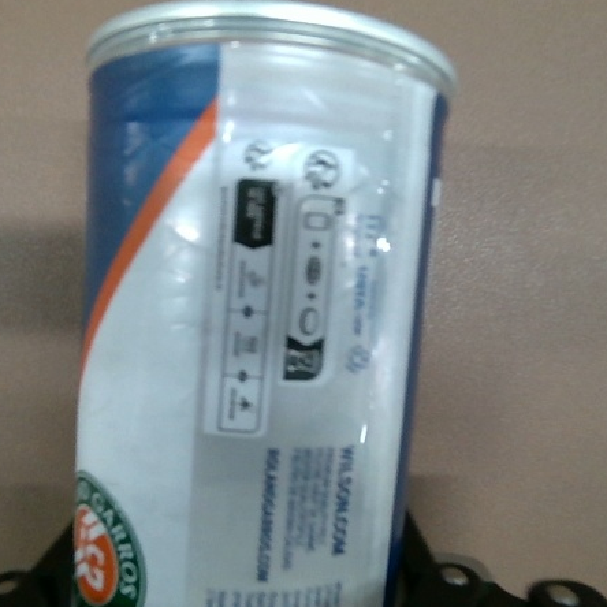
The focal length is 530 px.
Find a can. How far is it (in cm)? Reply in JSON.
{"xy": [267, 133], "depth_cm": 8.6}
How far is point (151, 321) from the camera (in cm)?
9.2
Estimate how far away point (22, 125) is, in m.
0.149
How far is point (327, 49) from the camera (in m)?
0.085
